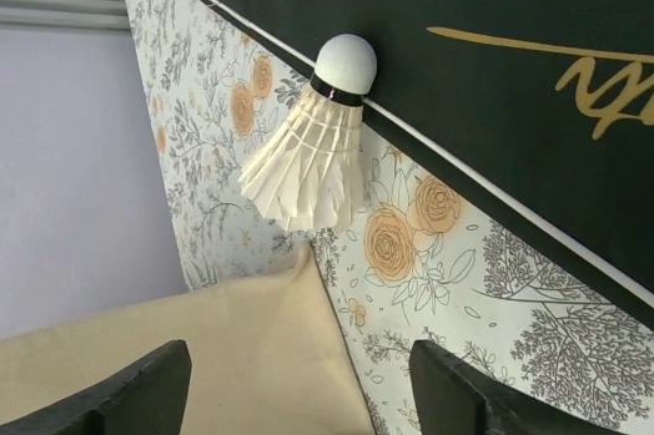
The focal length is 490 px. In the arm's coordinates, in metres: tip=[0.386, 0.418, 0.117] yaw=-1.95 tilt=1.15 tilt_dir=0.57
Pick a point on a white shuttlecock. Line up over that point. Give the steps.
White shuttlecock: pixel (303, 180)
Spot straight below the gripper: (514, 302)
Offset right in the image ~ -0.090 m
Offset up in the image ~ 0.043 m
Image right, in the arm's axes = (cos(yaw), sin(yaw)) = (cos(-1.95), sin(-1.95)) = (-0.370, -0.929)
Image up, in the arm's axes = (-sin(yaw), cos(yaw)) = (0.929, -0.370)
Move = offset right * image right + offset up * image up = -0.090 * (-0.370, -0.929) + 0.043 * (0.929, -0.370) = (0.073, 0.068) m
Goal = tip + move = (0.386, 0.418) + (0.073, 0.068) = (0.459, 0.486) m
Length of the move = sqrt(0.073**2 + 0.068**2) = 0.100 m
Lined up before moving (within 0.02 m)? 0.100 >= 0.02, so no
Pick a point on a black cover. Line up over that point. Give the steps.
Black cover: pixel (509, 105)
Spot straight below the gripper: (514, 302)
Offset right in the image ~ 0.000 m
Offset up in the image ~ 0.073 m
Image right, in the arm's axes = (cos(yaw), sin(yaw)) = (cos(-1.95), sin(-1.95)) = (-0.370, -0.929)
Image up, in the arm's axes = (-sin(yaw), cos(yaw)) = (0.929, -0.370)
Move = offset right * image right + offset up * image up = 0.000 * (-0.370, -0.929) + 0.073 * (0.929, -0.370) = (0.068, -0.027) m
Goal = tip + move = (0.386, 0.418) + (0.068, -0.027) = (0.454, 0.391) m
Length of the move = sqrt(0.068**2 + (-0.027)**2) = 0.073 m
Lined up before moving (within 0.02 m)? 0.073 >= 0.02, so no
